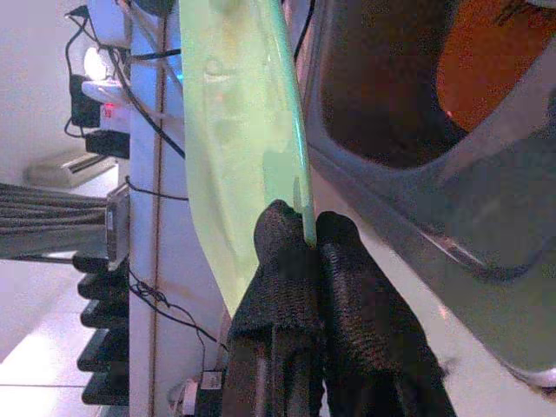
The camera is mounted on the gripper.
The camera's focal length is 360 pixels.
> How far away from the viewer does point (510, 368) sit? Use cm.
10.7cm
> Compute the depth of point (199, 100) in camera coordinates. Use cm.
21.0cm
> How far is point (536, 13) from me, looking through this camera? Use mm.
311mm
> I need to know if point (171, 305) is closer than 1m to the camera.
Yes
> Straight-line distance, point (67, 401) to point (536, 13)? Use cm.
102.3cm
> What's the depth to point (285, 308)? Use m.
0.063m
